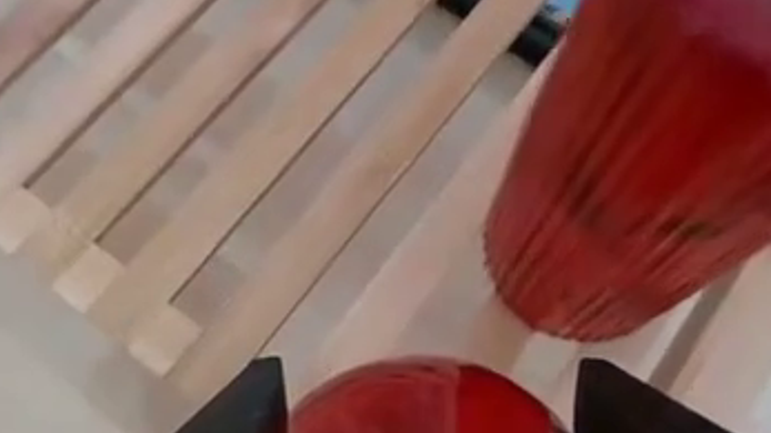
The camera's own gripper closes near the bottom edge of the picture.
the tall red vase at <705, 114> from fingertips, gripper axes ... right: 3.7 centimeters / up: 4.3 centimeters / forward: 0.8 centimeters
